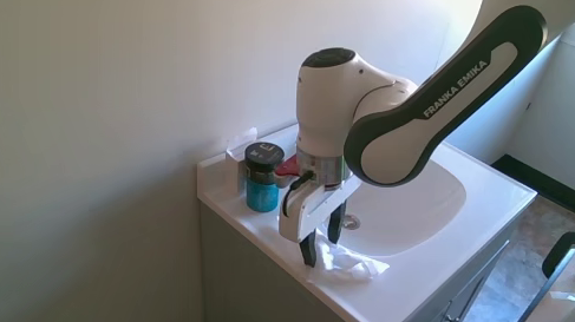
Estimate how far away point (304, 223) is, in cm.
69.1
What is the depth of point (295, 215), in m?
0.667
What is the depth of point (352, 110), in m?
0.625
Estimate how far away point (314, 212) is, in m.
0.707
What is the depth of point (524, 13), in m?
0.467
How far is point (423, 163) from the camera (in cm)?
55.6
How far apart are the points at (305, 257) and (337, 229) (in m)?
0.085
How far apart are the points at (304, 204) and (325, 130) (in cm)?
10.9
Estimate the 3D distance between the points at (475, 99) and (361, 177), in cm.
15.6
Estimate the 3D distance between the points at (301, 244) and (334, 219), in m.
0.089
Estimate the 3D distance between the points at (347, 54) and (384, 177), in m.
0.171
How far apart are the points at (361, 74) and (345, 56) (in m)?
0.031
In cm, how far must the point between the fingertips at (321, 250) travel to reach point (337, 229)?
4.7
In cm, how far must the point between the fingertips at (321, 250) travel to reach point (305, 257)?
5.0
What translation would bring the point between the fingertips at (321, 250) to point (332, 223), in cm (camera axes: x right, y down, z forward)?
1.9, -4.8, 0.1
